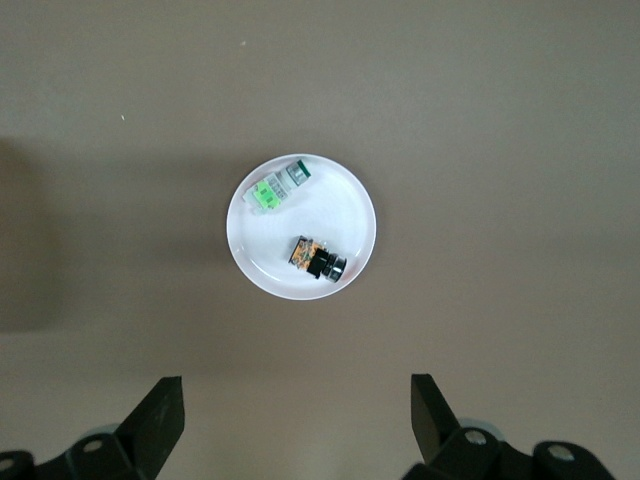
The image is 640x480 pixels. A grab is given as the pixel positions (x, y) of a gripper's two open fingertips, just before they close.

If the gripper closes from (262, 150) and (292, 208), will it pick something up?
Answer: Yes

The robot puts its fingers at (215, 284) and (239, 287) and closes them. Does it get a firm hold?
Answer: No

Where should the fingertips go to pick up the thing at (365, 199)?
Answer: [[220, 217], [246, 220]]

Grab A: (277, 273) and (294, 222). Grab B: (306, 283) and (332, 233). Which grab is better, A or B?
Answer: B

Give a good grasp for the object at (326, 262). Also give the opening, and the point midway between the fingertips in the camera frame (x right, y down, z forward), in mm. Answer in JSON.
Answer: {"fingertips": [[307, 276], [329, 239]], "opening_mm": 57, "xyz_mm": [-5, 21, 497]}

